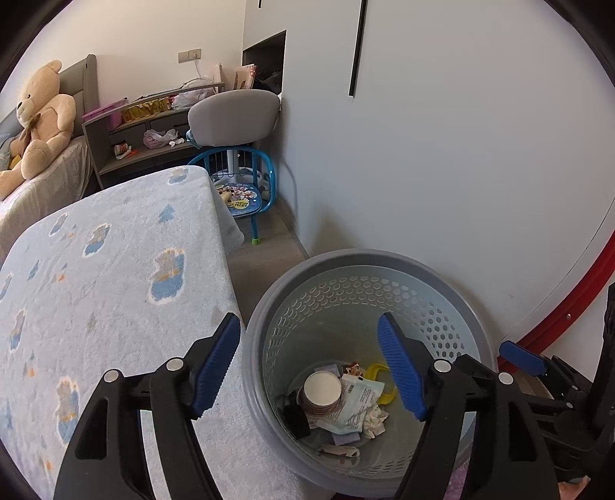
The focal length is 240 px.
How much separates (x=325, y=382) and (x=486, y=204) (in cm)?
33.1

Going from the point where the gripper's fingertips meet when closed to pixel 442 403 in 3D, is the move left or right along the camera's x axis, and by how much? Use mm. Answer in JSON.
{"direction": "right", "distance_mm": 41}

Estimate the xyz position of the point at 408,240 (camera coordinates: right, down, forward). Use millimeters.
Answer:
(184, -40, 410)

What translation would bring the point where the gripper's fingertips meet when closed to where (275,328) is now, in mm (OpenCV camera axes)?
(-34, 33, 105)

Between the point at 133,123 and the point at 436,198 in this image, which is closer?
the point at 436,198

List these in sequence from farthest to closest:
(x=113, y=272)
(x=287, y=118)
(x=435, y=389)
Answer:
(x=287, y=118), (x=113, y=272), (x=435, y=389)

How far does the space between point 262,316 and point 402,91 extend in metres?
0.406

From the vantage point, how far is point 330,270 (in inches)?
10.78

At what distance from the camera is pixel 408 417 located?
1.029ft

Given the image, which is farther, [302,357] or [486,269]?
[302,357]

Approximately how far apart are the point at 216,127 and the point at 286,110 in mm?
273

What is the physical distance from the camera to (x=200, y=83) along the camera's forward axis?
108.7 cm

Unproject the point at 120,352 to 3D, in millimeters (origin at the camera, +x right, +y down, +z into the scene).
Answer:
(-201, 96, 179)

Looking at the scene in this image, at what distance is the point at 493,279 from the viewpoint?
0.837ft

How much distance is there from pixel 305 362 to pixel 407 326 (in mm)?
174

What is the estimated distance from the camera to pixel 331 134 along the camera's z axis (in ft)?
1.795

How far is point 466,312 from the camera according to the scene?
0.234 metres

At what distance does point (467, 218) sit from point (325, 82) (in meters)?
0.498

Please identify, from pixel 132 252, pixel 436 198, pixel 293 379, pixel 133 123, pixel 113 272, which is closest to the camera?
pixel 113 272

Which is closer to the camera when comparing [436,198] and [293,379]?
[436,198]

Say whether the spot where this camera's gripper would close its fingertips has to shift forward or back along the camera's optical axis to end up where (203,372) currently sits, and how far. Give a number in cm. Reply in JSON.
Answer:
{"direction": "back", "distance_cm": 6.4}

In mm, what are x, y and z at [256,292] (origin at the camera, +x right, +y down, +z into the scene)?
(-185, 106, 817)

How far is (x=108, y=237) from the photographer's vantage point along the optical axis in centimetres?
29.6

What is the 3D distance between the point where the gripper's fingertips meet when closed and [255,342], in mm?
74

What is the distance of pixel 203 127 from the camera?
710 mm

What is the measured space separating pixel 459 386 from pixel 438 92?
1.234 ft

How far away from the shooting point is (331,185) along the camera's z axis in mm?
624
